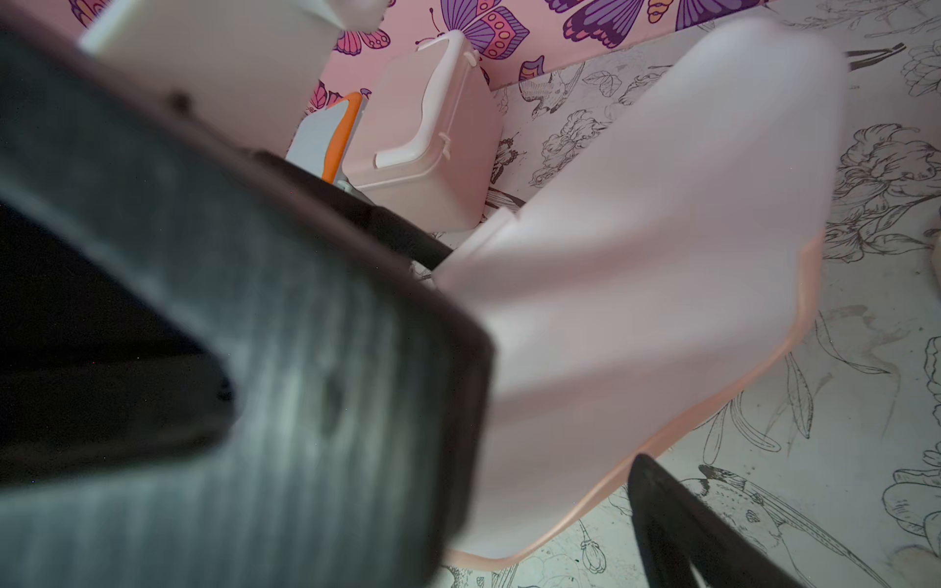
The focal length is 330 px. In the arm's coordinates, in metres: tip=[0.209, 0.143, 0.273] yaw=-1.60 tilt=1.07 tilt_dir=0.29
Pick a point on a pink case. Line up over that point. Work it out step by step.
Pink case: pixel (423, 148)
Going straight down, the gripper lands at: (612, 488)
Gap right in the picture ~ -0.115 m
Gap up in the picture ~ 0.317 m
Picture right, in the arm's axes = (cos(yaw), sin(yaw)) = (cos(-1.60), sin(-1.60)) = (-0.029, -1.000)
Picture up, in the arm's axes = (-sin(yaw), cos(yaw)) = (1.000, -0.029)
Move = gap right * picture right + gap up * picture up = -0.115 * (-0.029, -1.000) + 0.317 * (1.000, -0.029) = (0.320, 0.106) m
Target = tip + move = (0.209, 0.143) + (0.320, 0.106) = (0.529, 0.249) m
Length of the move = sqrt(0.320**2 + 0.106**2) = 0.337 m
Lined up before the move (within 0.02 m)? 0.337 >= 0.02, so no
